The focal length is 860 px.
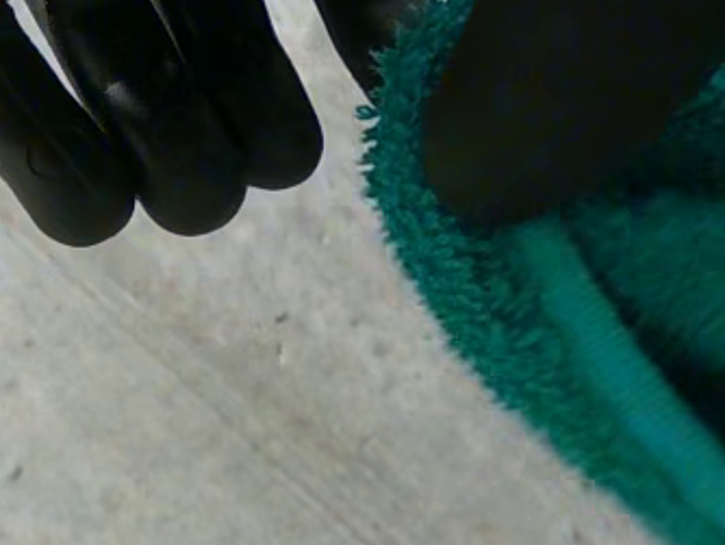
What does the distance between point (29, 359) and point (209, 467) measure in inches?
5.72

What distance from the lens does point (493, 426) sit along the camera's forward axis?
652 mm

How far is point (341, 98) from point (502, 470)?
1.049 feet

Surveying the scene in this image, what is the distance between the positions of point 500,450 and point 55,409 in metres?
0.323

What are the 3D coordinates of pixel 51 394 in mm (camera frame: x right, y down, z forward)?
(-213, 84, 570)

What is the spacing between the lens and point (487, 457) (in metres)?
0.643

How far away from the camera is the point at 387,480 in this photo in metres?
0.617

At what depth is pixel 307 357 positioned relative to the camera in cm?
62.6

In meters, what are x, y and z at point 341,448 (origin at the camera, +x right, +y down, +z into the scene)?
(-0.016, 0.125, 0.614)

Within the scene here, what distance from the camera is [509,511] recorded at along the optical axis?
0.635m

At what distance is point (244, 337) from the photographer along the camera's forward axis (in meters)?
0.617

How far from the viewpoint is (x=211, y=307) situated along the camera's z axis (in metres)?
0.617

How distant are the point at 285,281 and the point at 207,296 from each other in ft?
0.197

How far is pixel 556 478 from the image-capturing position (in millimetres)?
652

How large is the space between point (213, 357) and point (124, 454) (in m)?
0.091

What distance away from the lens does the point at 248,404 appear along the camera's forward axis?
604mm

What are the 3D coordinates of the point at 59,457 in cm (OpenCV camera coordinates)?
(-20.3, 12.4, 56.0)

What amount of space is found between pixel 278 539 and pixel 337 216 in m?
0.246
